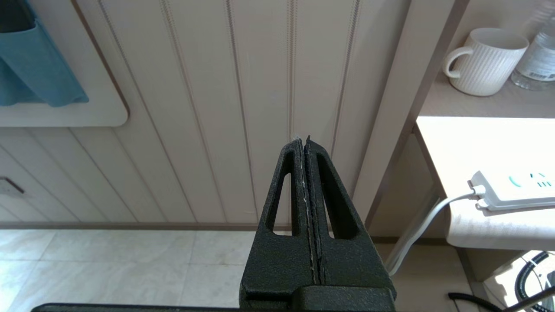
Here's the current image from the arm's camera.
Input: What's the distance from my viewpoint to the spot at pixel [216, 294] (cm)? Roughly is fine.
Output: 108 cm
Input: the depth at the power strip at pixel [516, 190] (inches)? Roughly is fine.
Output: 16 in
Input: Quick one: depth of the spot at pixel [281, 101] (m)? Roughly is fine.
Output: 0.68 m
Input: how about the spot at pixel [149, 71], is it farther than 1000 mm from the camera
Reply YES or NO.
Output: NO
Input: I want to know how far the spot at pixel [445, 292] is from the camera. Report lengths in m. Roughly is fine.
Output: 1.08 m
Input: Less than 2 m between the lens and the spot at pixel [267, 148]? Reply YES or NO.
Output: YES
